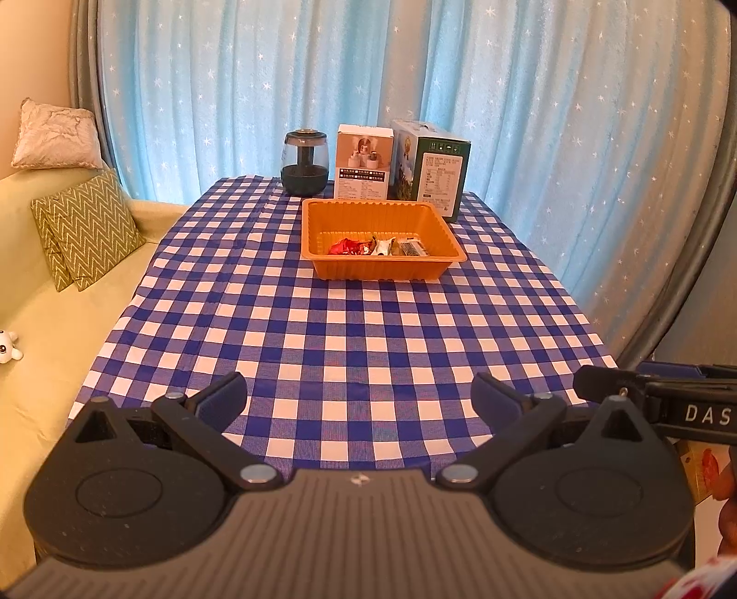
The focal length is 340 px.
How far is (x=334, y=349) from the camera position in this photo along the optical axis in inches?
18.15

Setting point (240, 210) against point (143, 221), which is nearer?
point (240, 210)

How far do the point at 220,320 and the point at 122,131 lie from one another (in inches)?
51.97

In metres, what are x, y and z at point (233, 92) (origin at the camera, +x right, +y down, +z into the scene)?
(-0.448, -0.707, 1.014)

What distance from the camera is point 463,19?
0.761 m

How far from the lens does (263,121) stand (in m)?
1.068

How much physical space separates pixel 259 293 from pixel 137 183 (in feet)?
4.171

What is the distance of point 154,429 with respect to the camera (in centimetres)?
7.7

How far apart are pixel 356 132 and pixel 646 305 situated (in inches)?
50.58

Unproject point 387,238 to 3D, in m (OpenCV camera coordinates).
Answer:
(0.057, -0.110, 0.709)

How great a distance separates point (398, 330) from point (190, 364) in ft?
0.975

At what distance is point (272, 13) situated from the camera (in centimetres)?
82.0

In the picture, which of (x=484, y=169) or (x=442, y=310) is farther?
(x=484, y=169)

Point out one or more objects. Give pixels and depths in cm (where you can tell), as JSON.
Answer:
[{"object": "blue-and-white checked table", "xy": [359, 332], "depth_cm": 49.2}, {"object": "orange tray", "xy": [318, 226]}, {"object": "blue starred curtain", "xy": [529, 115], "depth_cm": 89.1}, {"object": "dark round jar", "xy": [304, 161], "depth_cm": 83.7}, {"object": "yellow sofa", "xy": [60, 322]}, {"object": "white box", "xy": [363, 161], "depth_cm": 79.3}]

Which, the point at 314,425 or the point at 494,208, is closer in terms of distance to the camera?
the point at 314,425

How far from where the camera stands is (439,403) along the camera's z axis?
1.310ft

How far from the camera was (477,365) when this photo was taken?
453 millimetres

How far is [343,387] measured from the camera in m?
0.411
